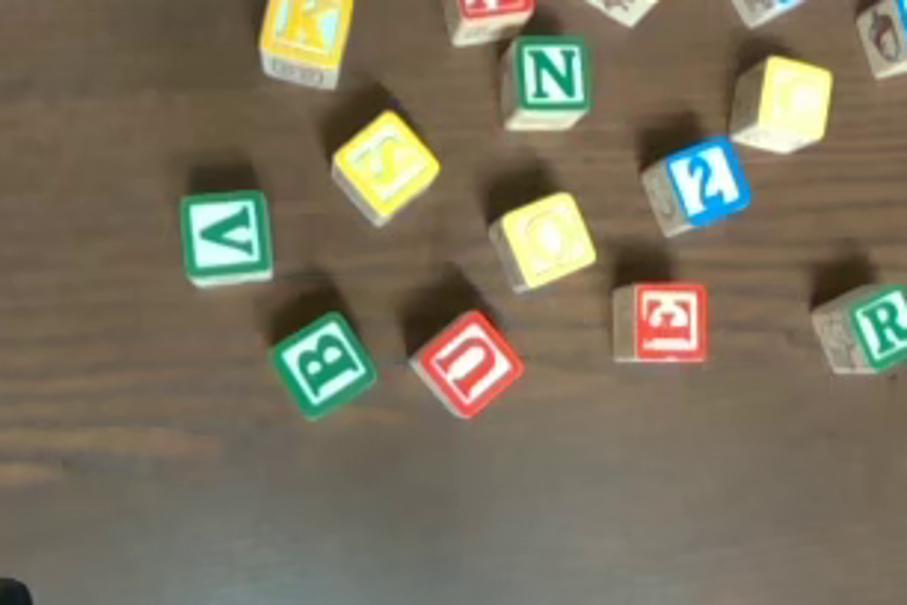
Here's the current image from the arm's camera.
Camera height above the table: 38.8 cm
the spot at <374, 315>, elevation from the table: 0.0 cm
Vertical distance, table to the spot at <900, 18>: 2.9 cm
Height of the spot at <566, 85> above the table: 3.0 cm
